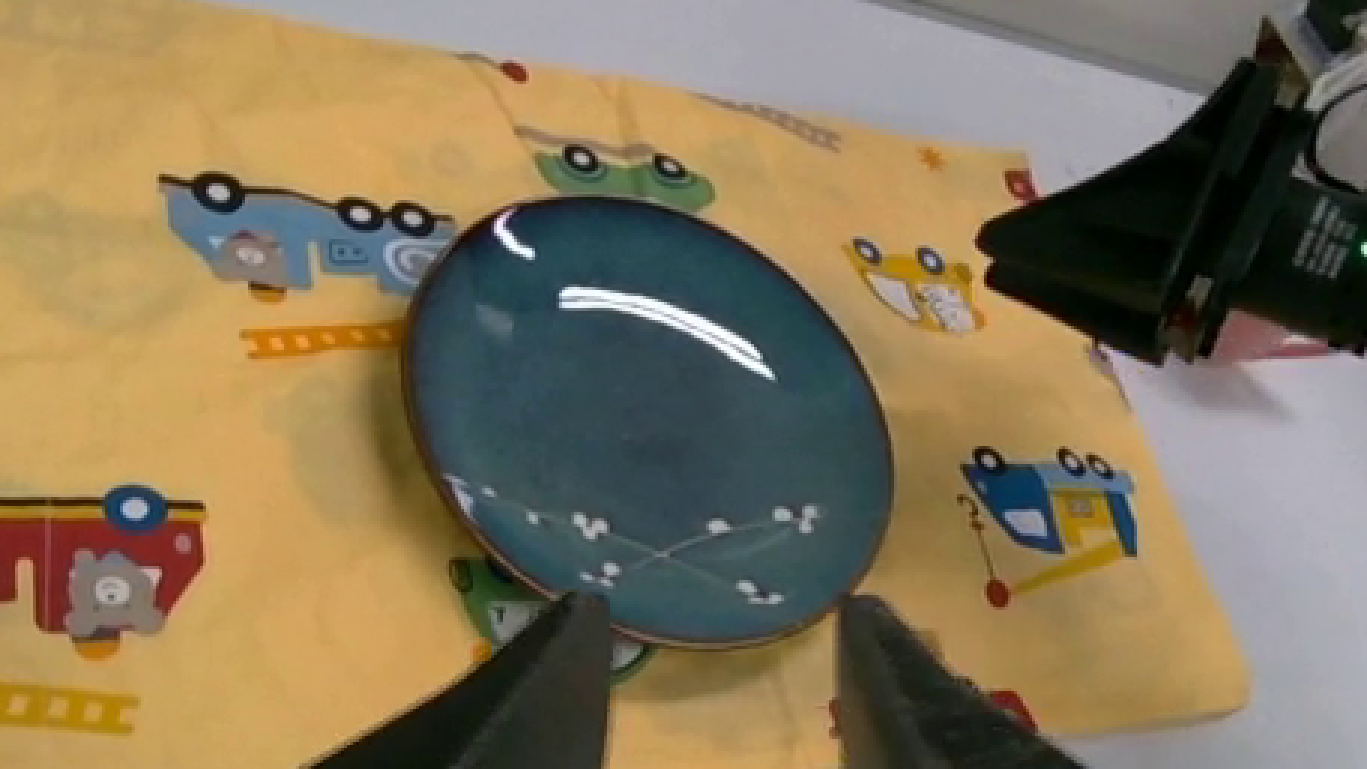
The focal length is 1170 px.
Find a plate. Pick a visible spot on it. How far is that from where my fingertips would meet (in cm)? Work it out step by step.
Where the fingertips would meet: pixel (716, 614), depth: about 14.9 cm
Plate: pixel (644, 417), depth: about 49.1 cm
Ahead = object depth - fingertip depth = 49.1 - 14.9 = 34.2 cm
Right of the fingertips: about -4.3 cm
Down from the fingertips: about -4.5 cm
Distance = sqrt(ahead^2 + right^2 + down^2) = sqrt(34.2^2 + (-4.3)^2 + (-4.5)^2) = 34.8 cm
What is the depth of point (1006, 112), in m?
0.762
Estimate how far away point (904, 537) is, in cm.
53.1
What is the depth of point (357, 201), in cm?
48.4
